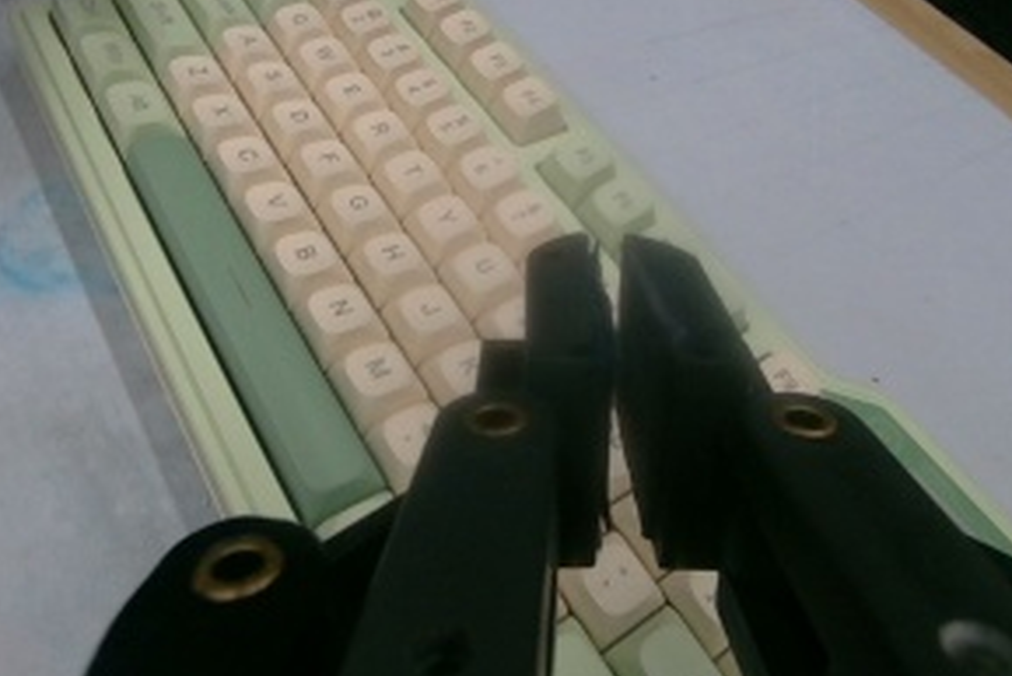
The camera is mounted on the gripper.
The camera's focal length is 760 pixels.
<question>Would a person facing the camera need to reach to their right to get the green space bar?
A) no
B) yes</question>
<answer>B) yes</answer>
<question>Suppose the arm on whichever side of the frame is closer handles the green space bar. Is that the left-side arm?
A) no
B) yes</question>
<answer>B) yes</answer>
